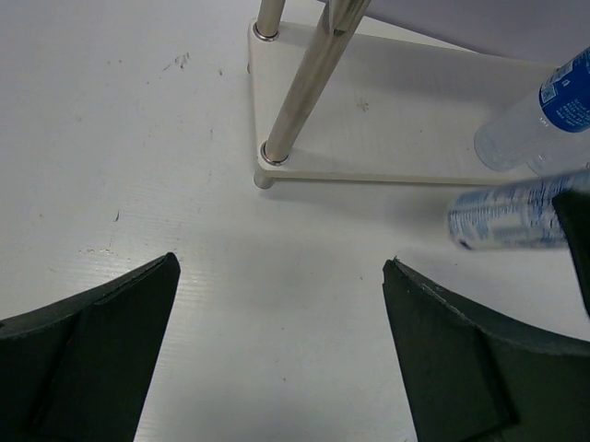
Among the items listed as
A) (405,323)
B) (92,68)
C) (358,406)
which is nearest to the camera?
(405,323)

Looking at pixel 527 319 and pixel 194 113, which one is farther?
pixel 527 319

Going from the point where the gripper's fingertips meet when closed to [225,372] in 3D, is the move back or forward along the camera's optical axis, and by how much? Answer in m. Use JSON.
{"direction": "forward", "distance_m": 0.206}

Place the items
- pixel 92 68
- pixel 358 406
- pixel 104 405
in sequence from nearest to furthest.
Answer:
pixel 104 405 → pixel 358 406 → pixel 92 68

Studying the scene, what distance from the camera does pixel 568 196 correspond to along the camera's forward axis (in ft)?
0.710

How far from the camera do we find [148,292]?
121mm

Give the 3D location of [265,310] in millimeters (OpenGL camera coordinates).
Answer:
(-29, -93, -384)

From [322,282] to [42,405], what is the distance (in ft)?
1.151

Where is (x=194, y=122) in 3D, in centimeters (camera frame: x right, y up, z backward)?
(-11.7, 11.9, -42.7)

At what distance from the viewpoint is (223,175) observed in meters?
0.417

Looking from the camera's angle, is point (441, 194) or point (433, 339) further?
point (441, 194)

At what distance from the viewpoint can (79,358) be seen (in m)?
0.082

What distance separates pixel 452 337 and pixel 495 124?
1.381 ft

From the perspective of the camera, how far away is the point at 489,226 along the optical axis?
0.278 metres

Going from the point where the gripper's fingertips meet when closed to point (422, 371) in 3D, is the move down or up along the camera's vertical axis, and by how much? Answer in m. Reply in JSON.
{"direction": "down", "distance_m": 0.026}

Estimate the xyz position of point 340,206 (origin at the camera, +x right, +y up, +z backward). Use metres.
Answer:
(0.058, 0.021, -0.446)

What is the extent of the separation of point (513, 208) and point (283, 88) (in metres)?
0.259

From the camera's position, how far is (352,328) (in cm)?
40.5

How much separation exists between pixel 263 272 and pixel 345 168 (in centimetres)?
14.4

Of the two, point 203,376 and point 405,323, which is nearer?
point 405,323

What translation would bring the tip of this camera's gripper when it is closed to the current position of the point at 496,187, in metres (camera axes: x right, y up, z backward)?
(0.166, 0.046, -0.134)

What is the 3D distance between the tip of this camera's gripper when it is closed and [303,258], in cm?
26.6

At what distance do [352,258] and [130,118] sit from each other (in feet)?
0.994

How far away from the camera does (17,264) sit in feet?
1.097

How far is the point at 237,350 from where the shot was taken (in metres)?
0.365

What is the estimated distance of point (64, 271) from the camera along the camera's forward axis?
0.343 metres

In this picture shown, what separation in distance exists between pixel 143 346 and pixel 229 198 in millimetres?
302
